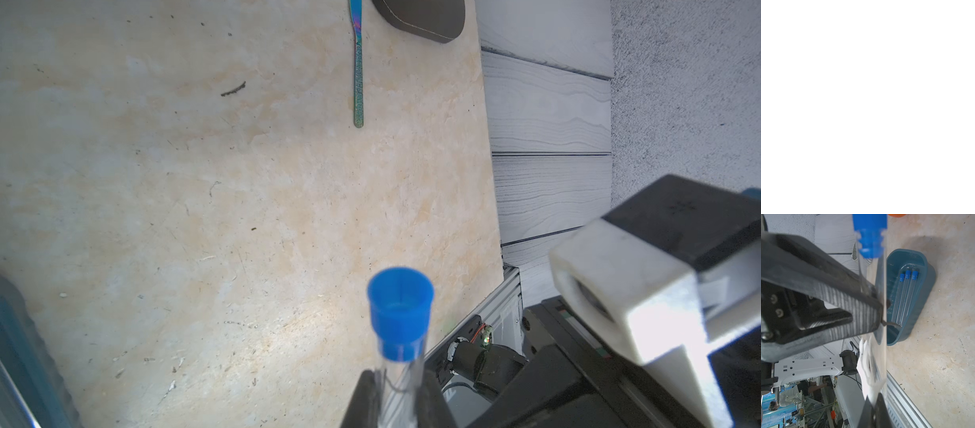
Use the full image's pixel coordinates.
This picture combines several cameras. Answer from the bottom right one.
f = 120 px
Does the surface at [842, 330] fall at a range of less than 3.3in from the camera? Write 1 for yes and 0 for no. 1
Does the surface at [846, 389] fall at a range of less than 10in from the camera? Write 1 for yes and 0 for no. 0
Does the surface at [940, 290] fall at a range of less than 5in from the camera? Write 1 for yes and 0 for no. 0
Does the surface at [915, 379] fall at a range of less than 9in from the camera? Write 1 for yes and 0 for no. 0
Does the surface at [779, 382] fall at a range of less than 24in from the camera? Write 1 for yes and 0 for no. 1
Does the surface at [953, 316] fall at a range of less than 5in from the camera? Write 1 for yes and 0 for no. 0
